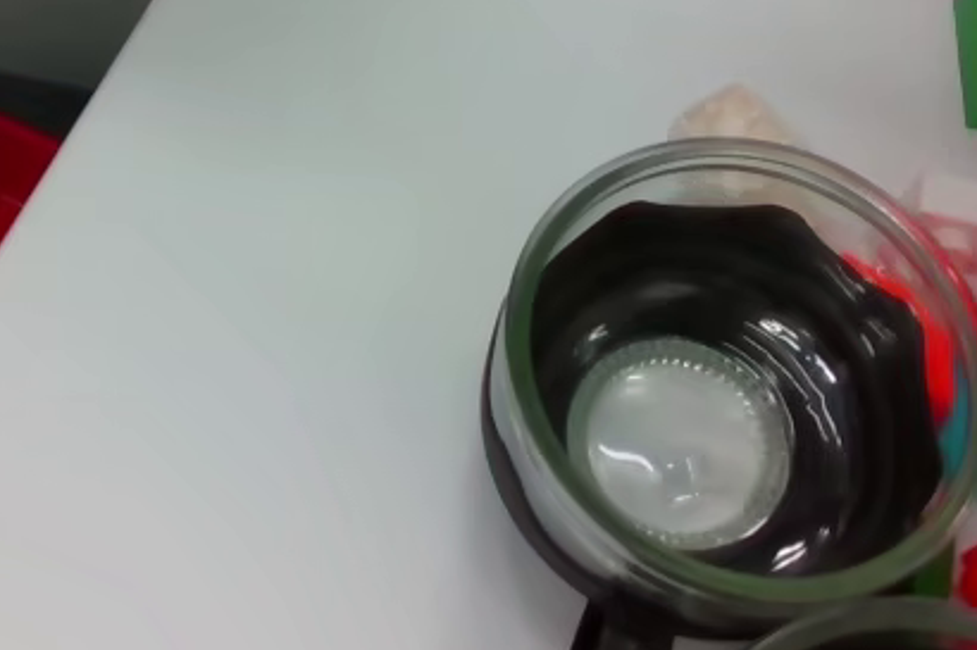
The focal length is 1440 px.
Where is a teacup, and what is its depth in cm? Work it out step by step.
Location: (735, 403)
Endpoints: (512, 519), (948, 263)
Size in the image = √((948 - 512)² + (519 - 263)²) = 506 px
True size ≈ 8.2 cm
Depth = focal length × true size / size in the image = 1440 × 8.2 / 506 = 23.3 cm
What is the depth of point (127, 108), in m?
0.295
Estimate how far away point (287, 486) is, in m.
0.259
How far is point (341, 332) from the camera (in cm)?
27.2
